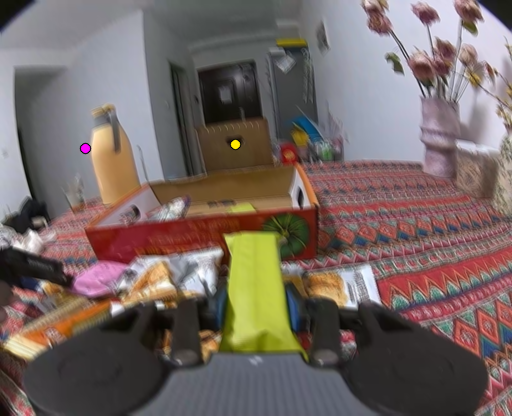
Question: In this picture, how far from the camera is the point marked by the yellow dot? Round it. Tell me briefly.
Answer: It's 121 centimeters away.

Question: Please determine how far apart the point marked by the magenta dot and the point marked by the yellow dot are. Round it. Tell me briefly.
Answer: Best guess: 272 centimeters.

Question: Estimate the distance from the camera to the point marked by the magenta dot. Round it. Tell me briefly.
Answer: I'd say 253 centimeters.

